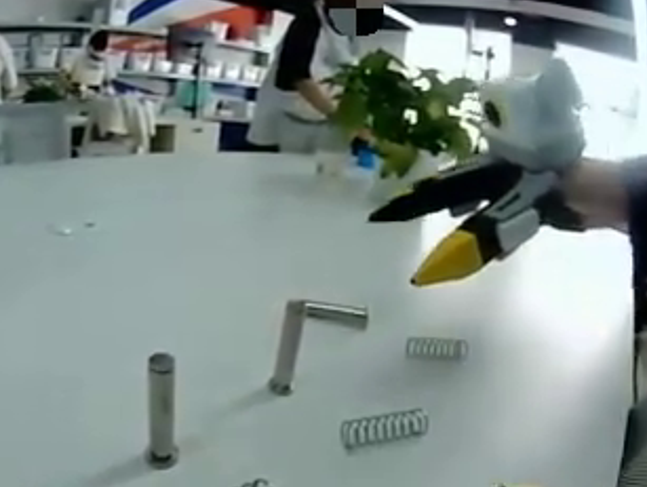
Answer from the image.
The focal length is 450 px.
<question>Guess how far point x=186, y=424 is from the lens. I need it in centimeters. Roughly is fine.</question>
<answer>Estimated at 21 centimeters.</answer>
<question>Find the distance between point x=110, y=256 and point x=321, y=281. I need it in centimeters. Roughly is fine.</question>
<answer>The distance is about 22 centimeters.</answer>
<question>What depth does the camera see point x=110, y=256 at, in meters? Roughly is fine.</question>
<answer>Close to 0.42 meters.</answer>
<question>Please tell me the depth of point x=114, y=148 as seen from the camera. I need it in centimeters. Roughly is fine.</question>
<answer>Looks like 228 centimeters.</answer>
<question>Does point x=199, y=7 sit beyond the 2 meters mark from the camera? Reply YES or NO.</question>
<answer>YES</answer>
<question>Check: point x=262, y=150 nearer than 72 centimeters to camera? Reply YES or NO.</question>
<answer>NO</answer>
